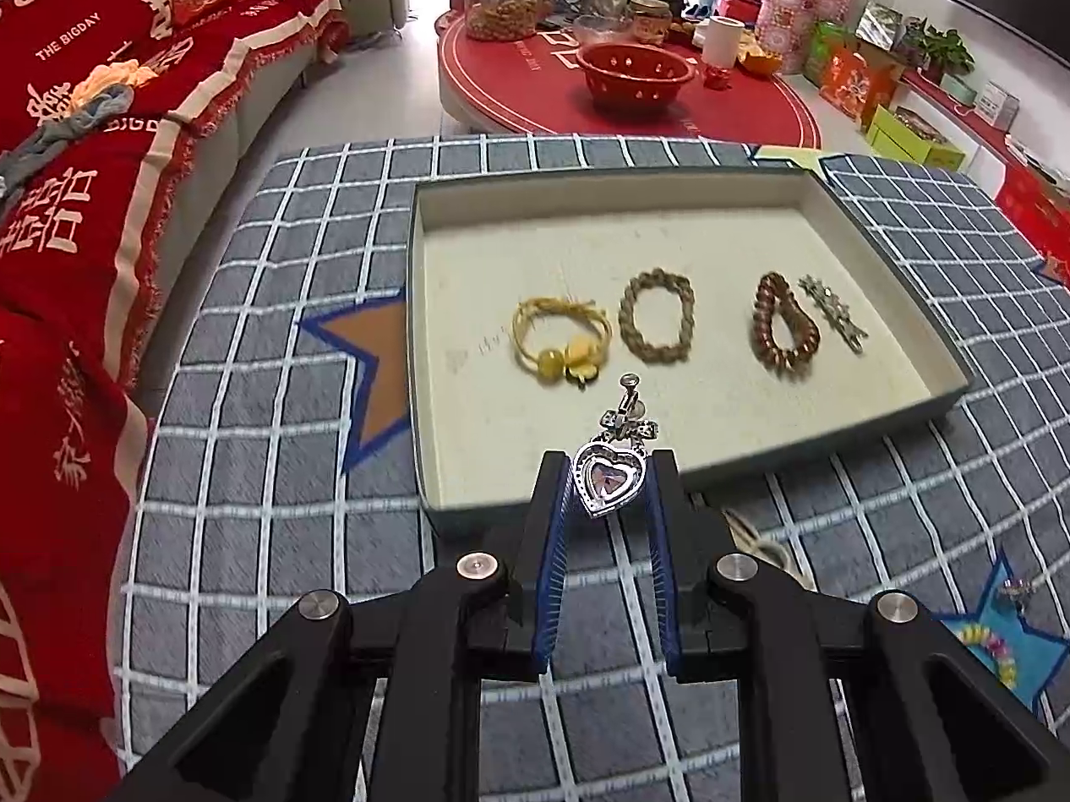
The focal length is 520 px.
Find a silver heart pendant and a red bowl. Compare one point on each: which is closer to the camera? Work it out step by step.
Silver heart pendant: pixel (606, 473), depth ≈ 13.1 cm
Red bowl: pixel (615, 84), depth ≈ 68.6 cm
Compare the depths: 13.1 < 68.6
Answer: silver heart pendant
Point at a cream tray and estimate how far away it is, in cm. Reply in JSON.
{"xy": [503, 241], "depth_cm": 32.1}
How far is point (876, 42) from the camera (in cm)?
209.8
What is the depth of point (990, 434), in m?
0.27
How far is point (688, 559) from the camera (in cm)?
8.0
